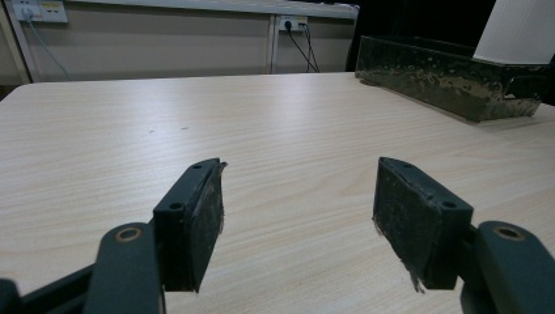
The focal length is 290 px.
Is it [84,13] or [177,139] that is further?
[84,13]

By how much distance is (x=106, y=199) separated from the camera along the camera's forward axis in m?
0.19

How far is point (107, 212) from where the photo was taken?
0.598ft

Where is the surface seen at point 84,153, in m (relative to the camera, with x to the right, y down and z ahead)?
(-0.164, -0.003, 0.240)

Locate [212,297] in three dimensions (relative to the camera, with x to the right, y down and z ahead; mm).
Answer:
(-32, 69, 140)

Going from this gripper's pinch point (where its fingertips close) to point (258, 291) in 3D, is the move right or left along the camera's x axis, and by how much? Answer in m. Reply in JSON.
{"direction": "left", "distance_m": 0.019}

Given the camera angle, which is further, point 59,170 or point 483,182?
point 483,182

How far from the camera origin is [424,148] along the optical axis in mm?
310

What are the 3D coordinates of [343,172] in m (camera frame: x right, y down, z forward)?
(0.059, 0.013, 0.254)

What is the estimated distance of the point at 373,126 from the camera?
35.3 centimetres

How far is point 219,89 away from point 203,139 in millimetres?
161

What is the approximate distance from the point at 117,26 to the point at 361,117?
1389 millimetres

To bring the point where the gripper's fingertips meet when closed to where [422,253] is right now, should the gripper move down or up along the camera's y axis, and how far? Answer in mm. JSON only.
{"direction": "down", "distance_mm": 18}

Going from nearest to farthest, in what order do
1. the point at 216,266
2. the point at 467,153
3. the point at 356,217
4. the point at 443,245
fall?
the point at 443,245 → the point at 216,266 → the point at 356,217 → the point at 467,153

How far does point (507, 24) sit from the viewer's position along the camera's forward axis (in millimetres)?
373

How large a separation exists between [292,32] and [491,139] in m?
1.51

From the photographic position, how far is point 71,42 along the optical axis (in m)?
1.27

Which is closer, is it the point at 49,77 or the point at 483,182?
the point at 483,182

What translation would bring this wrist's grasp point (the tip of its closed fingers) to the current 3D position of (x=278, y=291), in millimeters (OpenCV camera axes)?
(-9, 62, 32)

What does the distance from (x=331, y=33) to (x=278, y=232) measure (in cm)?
184.7

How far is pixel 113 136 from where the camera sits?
26.9 centimetres

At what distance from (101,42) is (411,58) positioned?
140.6 centimetres

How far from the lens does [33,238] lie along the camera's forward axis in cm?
16.0

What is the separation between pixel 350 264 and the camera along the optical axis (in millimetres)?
165

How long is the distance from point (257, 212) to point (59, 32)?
4.994ft

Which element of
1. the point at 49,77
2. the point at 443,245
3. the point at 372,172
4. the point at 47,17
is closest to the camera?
the point at 443,245

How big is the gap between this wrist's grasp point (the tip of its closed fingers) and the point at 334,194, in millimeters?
117
